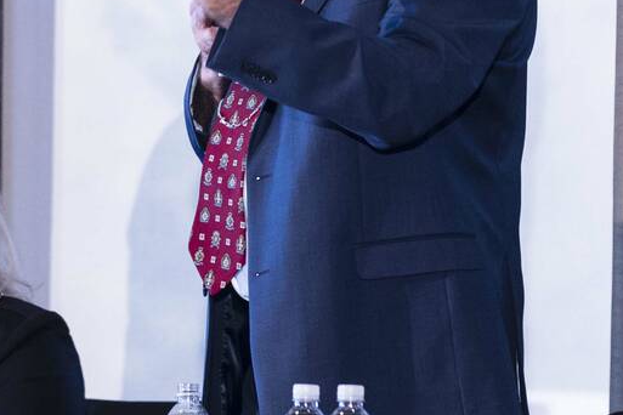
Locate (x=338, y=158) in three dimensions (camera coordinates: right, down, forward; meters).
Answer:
(0.04, -0.07, 5.26)

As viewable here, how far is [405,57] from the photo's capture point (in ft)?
16.4

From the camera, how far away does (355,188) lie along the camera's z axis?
5250 mm

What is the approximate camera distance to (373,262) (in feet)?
17.1

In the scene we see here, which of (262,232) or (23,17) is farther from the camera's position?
(23,17)

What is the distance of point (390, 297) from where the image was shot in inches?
206

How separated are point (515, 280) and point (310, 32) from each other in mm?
691

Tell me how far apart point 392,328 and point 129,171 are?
14.8 ft

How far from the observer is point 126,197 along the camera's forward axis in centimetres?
969

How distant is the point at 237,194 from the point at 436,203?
39cm

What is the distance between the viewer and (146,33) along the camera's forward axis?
9706mm

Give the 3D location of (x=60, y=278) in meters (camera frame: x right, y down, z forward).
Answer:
(-0.64, 0.18, 9.77)

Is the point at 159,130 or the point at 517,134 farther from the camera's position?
the point at 159,130

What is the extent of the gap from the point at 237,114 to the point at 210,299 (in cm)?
32

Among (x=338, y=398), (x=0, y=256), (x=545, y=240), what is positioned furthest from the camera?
(x=545, y=240)

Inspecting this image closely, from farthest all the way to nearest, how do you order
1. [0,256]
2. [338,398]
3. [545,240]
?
[545,240]
[0,256]
[338,398]

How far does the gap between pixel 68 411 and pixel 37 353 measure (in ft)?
0.41

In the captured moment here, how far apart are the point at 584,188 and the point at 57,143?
5.51 ft

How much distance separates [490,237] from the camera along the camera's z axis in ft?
17.6

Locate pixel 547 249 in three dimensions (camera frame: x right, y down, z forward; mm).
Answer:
(545, 97, 8808)

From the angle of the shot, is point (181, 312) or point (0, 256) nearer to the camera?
point (0, 256)

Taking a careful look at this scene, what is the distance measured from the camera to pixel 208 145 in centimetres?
575

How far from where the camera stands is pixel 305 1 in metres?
5.52
